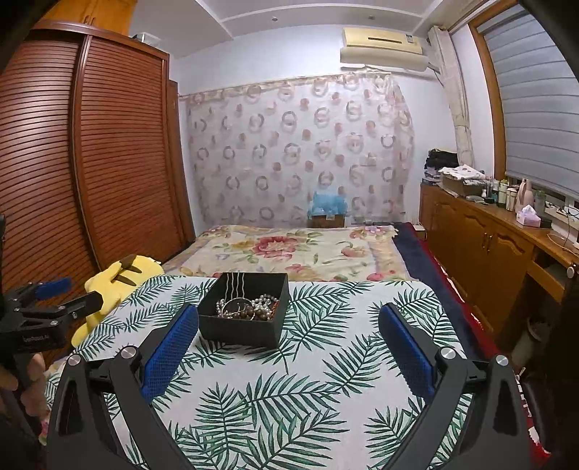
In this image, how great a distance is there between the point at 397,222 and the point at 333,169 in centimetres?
85.4

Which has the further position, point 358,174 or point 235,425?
point 358,174

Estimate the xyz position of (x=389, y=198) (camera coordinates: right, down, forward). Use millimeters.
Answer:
(1011, -450, 2028)

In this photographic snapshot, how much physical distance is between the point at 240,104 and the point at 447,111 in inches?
85.47

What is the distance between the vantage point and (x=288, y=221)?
2306 millimetres

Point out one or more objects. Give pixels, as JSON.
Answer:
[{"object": "wooden wardrobe", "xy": [89, 162]}, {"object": "wooden cabinet", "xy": [491, 244]}]

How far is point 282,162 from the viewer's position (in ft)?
6.863

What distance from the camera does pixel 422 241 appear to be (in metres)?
1.183

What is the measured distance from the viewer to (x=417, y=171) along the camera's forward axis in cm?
190.5

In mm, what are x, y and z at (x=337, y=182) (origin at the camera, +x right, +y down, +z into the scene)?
(486, -608, 2100)

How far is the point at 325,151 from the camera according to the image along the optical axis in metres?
2.002

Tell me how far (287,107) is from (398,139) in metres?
1.116

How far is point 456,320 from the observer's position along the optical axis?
59.1 centimetres

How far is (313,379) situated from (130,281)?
0.736 meters

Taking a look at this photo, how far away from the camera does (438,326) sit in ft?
0.941

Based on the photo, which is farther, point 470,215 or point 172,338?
point 470,215

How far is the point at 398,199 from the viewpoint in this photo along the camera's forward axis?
201.3 cm

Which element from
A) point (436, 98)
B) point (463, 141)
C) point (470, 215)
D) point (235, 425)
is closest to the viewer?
point (235, 425)
